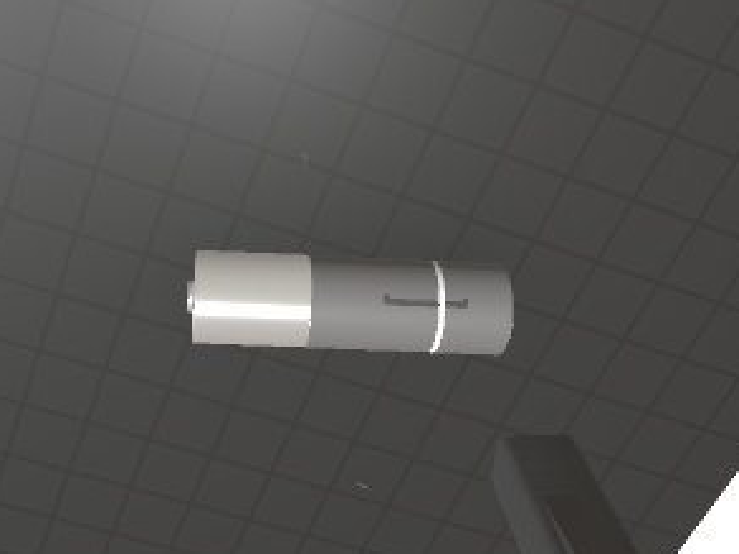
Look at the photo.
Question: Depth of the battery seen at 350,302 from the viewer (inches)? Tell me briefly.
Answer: The depth of the battery seen at 350,302 is 7.5 in.

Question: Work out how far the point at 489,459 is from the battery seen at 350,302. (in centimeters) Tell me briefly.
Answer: From the point at 489,459 to the battery seen at 350,302 it is 7.6 cm.

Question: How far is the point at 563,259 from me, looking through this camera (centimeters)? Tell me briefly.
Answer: From the lens, the point at 563,259 is about 21.7 cm away.

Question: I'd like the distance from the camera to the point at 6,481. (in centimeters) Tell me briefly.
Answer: The point at 6,481 has a depth from the camera of 22.4 cm.

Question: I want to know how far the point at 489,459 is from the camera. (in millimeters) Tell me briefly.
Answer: The point at 489,459 has a depth from the camera of 243 mm.

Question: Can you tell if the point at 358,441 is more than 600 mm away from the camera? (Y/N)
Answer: N

